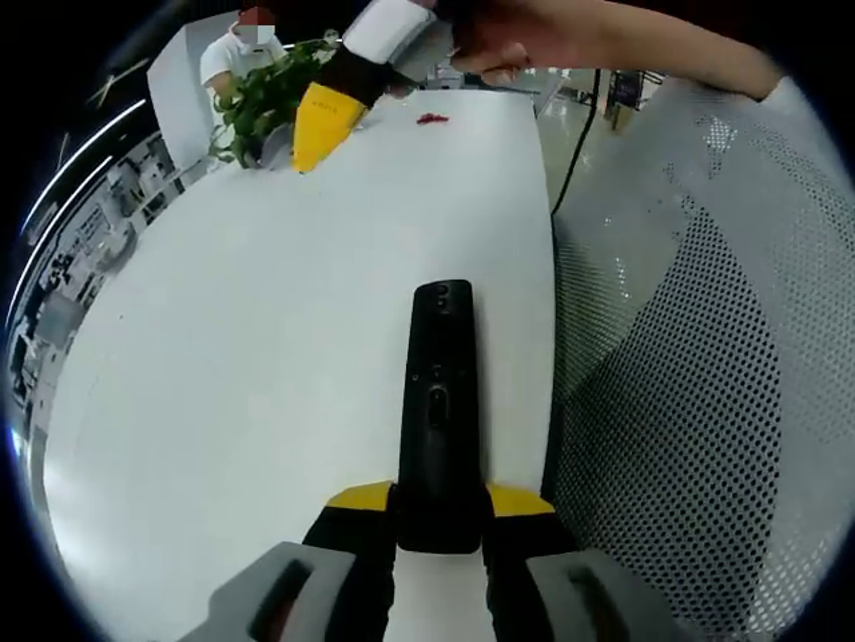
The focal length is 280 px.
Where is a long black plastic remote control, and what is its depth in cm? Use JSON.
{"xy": [441, 482], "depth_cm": 10.5}
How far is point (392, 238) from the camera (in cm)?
23.8
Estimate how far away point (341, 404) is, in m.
0.16
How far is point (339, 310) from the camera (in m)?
0.20
